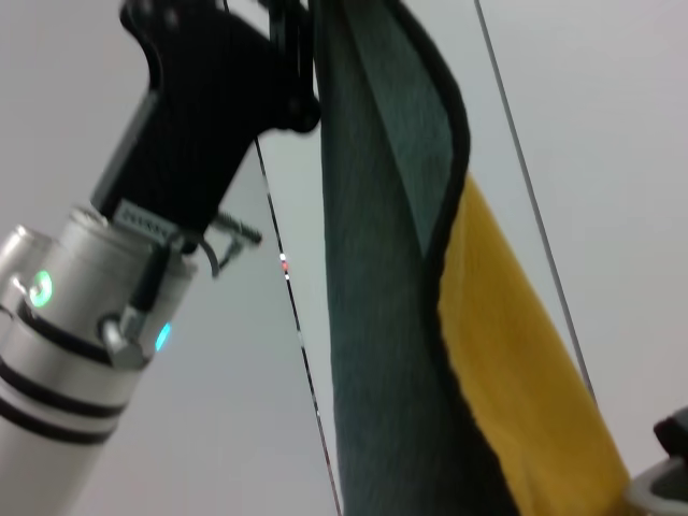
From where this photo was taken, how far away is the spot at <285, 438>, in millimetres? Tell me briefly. 807 mm or so.
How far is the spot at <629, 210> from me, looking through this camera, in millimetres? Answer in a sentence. It's roughly 601 mm from the lens.
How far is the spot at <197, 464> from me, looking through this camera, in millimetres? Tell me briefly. Roughly 746 mm from the viewpoint.
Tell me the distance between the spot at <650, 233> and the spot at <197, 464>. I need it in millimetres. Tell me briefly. Approximately 537 mm.
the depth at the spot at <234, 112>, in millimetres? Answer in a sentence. The camera is 261 mm from the spot at <234, 112>.
